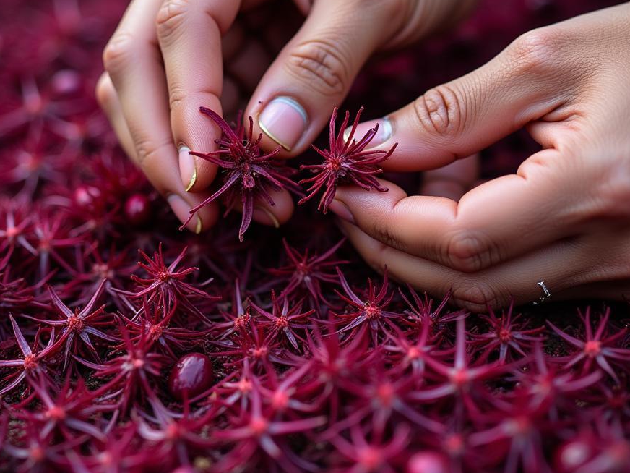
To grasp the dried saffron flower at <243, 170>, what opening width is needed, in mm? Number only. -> 33
